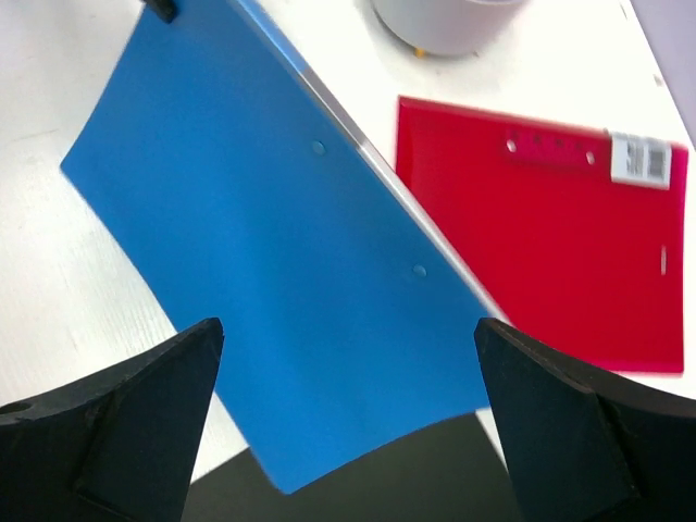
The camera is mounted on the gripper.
[request] Does the blue folder at column 213, row 160 have to move farther from or closer to the camera to get to the red folder at column 563, row 216? Format: JSON
[reply] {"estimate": "farther"}
[request] The red folder at column 563, row 216 is the target. Which way does the blue folder at column 213, row 160 have to move in the image to reach it, right or left? Format: JSON
[reply] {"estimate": "right"}
